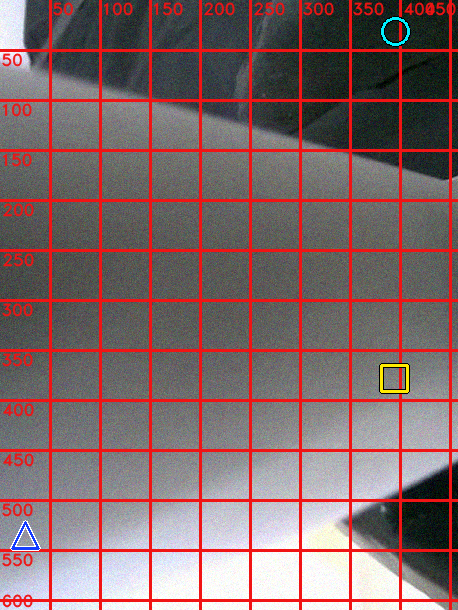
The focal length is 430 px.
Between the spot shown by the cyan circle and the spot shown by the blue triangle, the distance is 8.1cm.
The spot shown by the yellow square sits 6.2cm from the camera.
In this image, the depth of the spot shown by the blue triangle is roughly 4.2cm.
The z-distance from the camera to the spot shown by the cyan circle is 6.3cm.
